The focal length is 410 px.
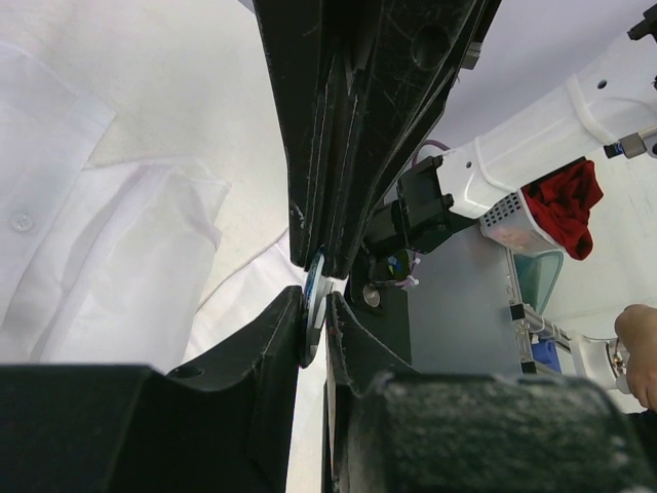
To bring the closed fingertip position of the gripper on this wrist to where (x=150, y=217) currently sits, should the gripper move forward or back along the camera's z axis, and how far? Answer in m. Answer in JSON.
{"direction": "forward", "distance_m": 0.136}

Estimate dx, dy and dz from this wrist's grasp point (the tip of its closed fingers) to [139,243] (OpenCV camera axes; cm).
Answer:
(-12.6, -2.2, 13.2)

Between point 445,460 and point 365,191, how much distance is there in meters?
0.095

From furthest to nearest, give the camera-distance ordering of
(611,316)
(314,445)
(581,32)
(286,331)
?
(611,316) → (581,32) → (314,445) → (286,331)

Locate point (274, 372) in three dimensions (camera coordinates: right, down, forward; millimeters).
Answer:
(-11, 25, 83)

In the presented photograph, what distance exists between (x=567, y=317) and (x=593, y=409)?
2350mm

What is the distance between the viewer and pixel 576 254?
828 millimetres

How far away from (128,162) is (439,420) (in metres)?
0.344

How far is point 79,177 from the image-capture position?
0.943 ft

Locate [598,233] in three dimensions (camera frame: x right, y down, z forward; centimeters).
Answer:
(137.9, -8.8, 202.1)

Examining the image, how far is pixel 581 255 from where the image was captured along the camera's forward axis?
82.6 cm

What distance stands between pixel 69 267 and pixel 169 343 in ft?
0.274

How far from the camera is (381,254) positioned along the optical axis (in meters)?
0.495

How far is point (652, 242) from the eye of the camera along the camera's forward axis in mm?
1869

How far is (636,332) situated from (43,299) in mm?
1027

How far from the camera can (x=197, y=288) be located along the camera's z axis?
12.34 inches

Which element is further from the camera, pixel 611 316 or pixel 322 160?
pixel 611 316

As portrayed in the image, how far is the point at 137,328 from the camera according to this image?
0.269 metres

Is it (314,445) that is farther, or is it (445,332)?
(445,332)

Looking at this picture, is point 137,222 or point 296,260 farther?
point 137,222

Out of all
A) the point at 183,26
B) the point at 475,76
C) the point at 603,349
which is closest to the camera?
the point at 183,26

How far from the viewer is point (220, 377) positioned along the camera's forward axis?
0.068m

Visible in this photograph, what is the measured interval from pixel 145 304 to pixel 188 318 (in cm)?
3.5

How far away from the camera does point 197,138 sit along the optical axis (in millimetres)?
387

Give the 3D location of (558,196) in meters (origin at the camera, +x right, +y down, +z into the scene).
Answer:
(0.476, -0.111, 0.819)

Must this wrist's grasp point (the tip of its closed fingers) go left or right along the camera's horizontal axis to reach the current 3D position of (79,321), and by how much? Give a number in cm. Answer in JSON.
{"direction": "left", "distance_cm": 14.8}

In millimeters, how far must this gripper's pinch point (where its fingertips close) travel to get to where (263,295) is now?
238
